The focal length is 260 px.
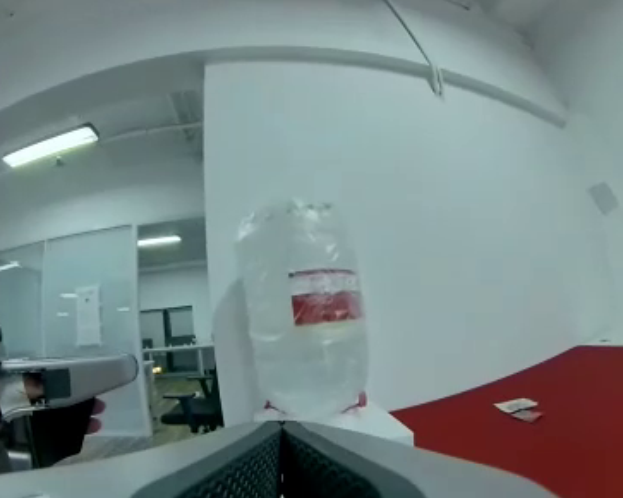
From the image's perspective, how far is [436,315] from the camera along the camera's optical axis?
2.632 feet

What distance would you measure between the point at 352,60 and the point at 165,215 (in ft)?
7.476

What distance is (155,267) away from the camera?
2872mm

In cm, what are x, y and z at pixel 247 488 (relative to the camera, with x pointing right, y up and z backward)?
(-2.1, -8.3, -6.6)

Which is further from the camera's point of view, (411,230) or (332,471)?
(411,230)

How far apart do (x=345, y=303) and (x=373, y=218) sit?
17.46 inches

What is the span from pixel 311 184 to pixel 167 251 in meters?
2.715

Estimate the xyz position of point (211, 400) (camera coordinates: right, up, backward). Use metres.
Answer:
(-0.733, -1.121, -1.630)

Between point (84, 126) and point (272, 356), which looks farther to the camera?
point (84, 126)

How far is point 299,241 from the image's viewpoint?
1.590 ft

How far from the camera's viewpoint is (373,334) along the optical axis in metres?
0.744

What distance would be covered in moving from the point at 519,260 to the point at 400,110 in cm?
77.4

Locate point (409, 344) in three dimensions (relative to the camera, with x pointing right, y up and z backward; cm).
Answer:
(31.1, -28.9, -75.7)

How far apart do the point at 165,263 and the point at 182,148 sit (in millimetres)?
1386

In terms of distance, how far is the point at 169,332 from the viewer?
275.1 cm

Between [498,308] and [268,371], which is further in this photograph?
[498,308]

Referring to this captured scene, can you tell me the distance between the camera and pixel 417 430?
52.5 centimetres

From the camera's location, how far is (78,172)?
2406 mm

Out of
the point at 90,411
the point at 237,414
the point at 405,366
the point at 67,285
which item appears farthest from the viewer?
the point at 67,285

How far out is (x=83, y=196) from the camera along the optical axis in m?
2.357

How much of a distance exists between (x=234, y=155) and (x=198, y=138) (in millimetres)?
2176

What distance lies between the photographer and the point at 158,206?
2495 mm

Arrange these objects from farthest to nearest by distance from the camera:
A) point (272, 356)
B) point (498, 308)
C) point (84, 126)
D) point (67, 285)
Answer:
point (67, 285), point (84, 126), point (498, 308), point (272, 356)
